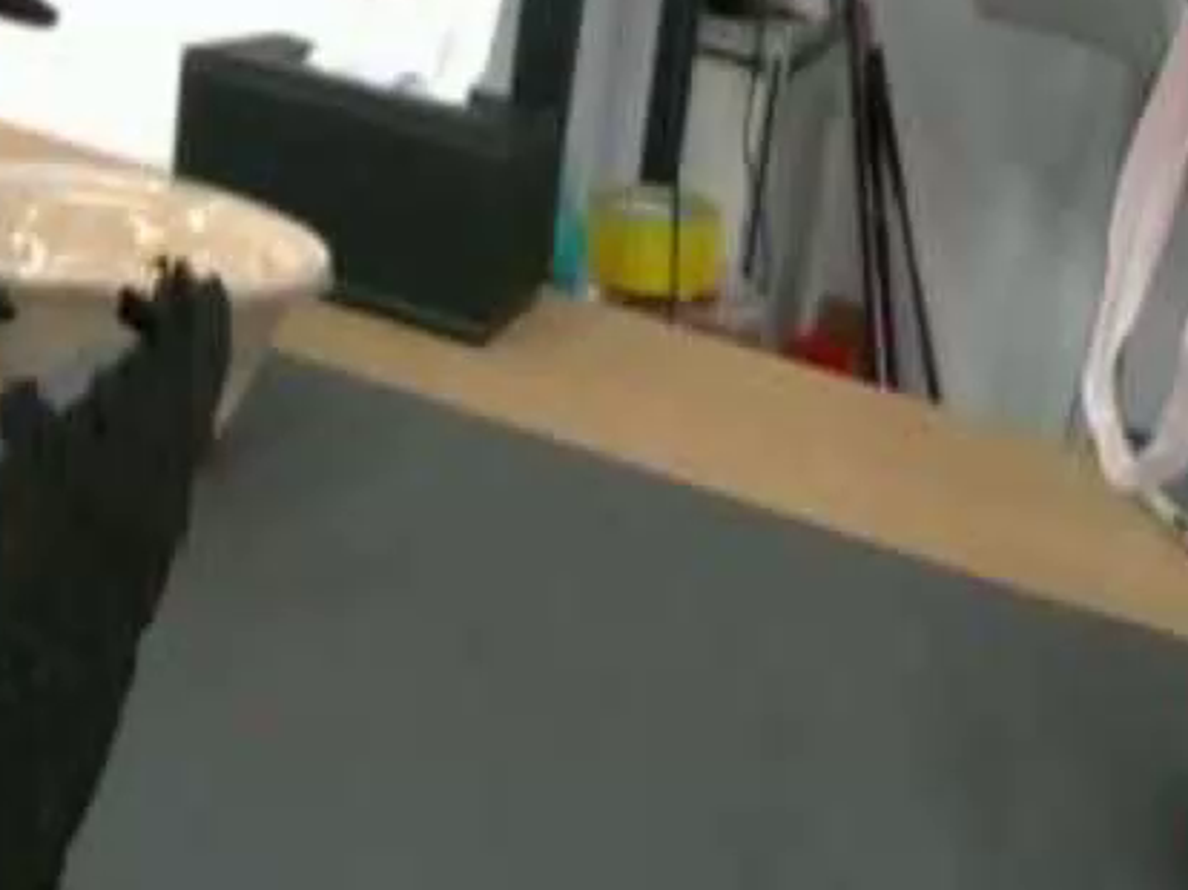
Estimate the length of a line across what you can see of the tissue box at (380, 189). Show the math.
Real size ≈ 21.7 cm
Edge pixels: (180, 132), (552, 239)
Apparent size = sqrt((552 - 180)^2 + (239 - 132)^2) = 387 px
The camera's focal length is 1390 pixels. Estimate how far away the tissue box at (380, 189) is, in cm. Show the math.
Depth = focal length * real size / apparent size = 1390 * 21.7 / 387 = 77.9 cm
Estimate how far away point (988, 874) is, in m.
0.45
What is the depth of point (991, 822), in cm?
47.8
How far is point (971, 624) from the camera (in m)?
0.61
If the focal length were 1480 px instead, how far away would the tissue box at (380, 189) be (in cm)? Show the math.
Depth = focal length * real size / apparent size = 1480 * 21.7 / 387 = 83.0 cm
